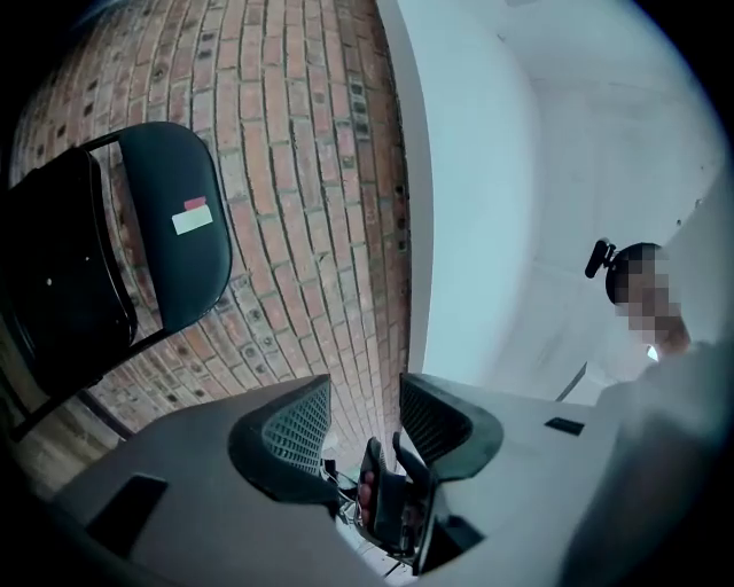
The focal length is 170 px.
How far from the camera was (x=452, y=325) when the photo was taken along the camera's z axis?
68.1cm

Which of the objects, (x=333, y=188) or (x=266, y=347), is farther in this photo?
(x=266, y=347)

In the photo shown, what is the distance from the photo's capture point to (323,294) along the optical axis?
0.490 meters

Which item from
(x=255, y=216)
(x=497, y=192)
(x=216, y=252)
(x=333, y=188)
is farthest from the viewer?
(x=497, y=192)

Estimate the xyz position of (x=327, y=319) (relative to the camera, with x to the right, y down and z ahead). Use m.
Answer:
(-0.120, 0.090, 0.525)

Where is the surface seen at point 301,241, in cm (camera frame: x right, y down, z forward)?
(-16.2, -12.2, 40.7)

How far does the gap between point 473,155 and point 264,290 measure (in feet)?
2.418

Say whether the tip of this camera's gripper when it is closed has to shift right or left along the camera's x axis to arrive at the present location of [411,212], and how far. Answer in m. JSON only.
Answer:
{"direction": "right", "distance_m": 0.127}

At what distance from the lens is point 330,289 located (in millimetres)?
497

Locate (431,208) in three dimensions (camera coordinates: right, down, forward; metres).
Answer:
(0.173, -0.217, 0.416)

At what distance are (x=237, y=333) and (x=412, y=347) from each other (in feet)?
2.134

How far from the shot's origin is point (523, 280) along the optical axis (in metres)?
1.211

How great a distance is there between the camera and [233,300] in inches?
14.29

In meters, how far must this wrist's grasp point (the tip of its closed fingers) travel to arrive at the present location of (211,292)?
0.375

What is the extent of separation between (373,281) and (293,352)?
1.124ft

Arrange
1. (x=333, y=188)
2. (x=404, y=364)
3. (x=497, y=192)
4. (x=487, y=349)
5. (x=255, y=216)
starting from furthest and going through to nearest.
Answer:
1. (x=487, y=349)
2. (x=404, y=364)
3. (x=497, y=192)
4. (x=333, y=188)
5. (x=255, y=216)

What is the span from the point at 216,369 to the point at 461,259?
84.9 cm

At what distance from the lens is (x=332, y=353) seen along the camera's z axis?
1.909 ft

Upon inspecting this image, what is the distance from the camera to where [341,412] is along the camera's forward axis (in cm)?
73.9

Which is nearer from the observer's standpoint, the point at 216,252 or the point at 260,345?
the point at 216,252

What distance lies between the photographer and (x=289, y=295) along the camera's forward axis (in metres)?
0.437

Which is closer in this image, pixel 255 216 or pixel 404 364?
pixel 255 216

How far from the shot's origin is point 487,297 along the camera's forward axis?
0.820 m

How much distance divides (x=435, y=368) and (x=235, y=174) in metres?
1.001

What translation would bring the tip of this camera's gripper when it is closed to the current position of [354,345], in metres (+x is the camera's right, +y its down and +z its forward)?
(-0.050, 0.153, 0.516)

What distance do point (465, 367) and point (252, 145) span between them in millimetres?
1500

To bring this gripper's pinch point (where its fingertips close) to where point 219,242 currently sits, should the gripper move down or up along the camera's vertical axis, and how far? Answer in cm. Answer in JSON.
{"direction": "up", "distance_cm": 15.0}
